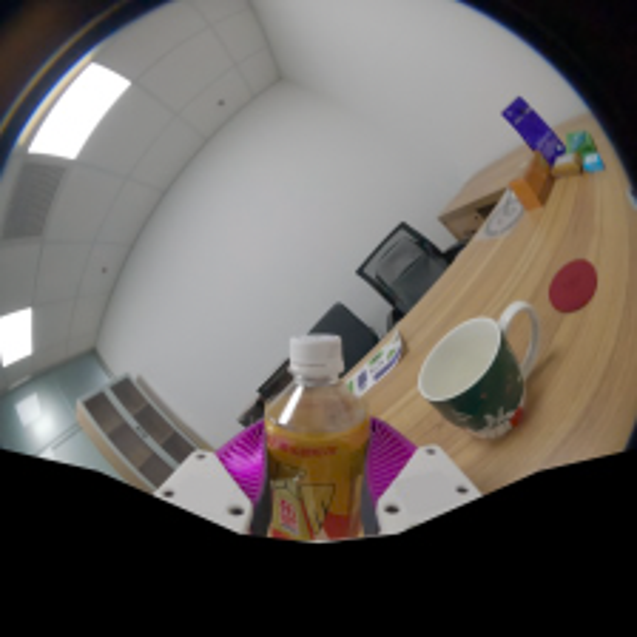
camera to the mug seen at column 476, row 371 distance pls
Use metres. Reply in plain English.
Looks like 0.19 meters.
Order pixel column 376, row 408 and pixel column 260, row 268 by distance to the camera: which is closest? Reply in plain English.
The nearer one is pixel column 376, row 408.
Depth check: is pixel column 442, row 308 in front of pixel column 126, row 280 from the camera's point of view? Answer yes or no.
yes
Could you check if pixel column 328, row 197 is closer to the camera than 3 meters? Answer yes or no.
yes
